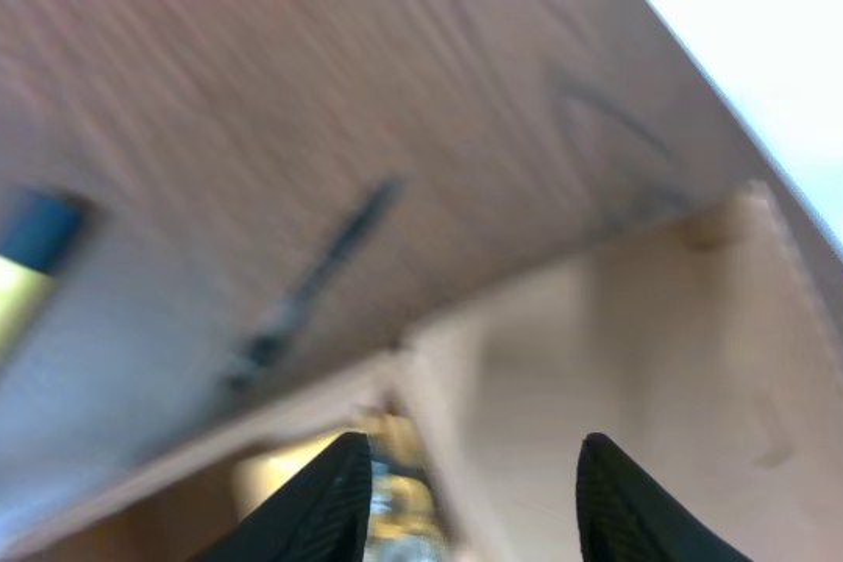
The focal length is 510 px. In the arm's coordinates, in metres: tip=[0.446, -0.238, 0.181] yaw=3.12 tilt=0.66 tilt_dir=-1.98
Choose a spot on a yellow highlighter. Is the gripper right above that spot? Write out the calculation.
Yellow highlighter: at (14, 266)
Where the gripper would land: (369, 392)
Error right in the picture ≈ -0.159 m
Error up in the picture ≈ 0.058 m
Picture right, in the arm's axes = (cos(yaw), sin(yaw)) = (cos(3.12), sin(3.12)) = (-1.000, 0.022)
Picture up, in the arm's axes = (-sin(yaw), cos(yaw)) = (-0.022, -1.000)
Move = error right * picture right + error up * picture up = -0.159 * (-1.000, 0.022) + 0.058 * (-0.022, -1.000) = (0.158, -0.061) m
Goal = tip + move = (0.446, -0.238) + (0.158, -0.061) = (0.604, -0.299) m
Length of the move = sqrt(0.158^2 + (-0.061)^2) = 0.169 m
Lined up (within 0.02 m)? 0.169 >= 0.02, so no
